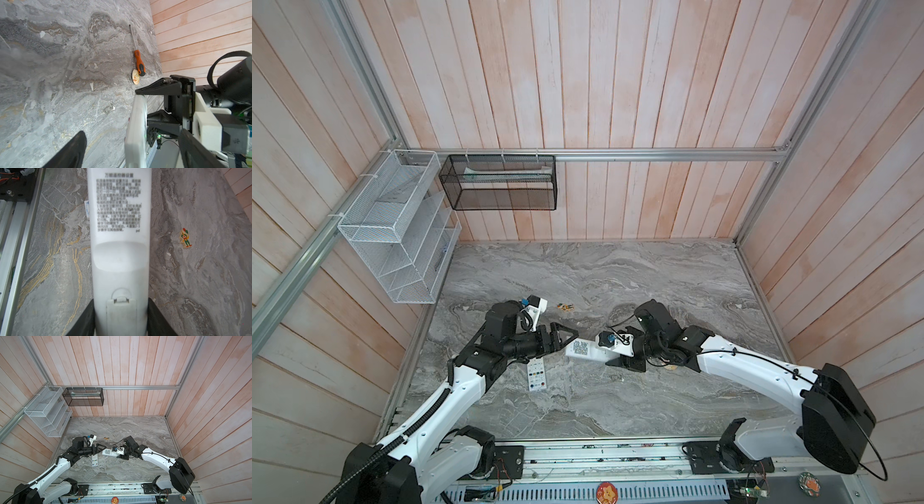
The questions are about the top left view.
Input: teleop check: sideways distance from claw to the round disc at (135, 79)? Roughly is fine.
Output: Right 2 cm.
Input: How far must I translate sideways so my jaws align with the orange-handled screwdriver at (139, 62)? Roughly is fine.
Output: Right 3 cm.
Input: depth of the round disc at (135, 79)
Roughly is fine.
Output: Approx. 42 cm.
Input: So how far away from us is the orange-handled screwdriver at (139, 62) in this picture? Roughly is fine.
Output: Approx. 44 cm.
